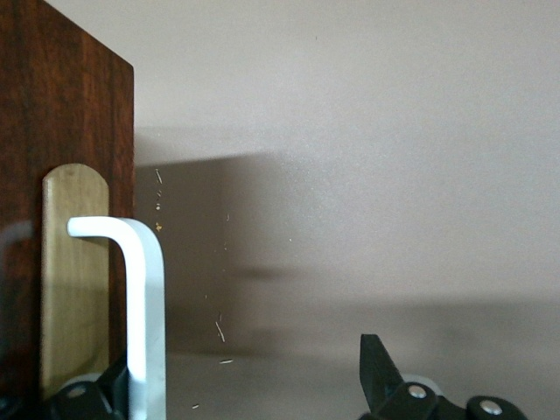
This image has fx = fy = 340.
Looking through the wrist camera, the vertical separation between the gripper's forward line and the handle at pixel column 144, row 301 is 36 mm up.
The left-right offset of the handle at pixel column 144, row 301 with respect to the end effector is 37 mm to the left.
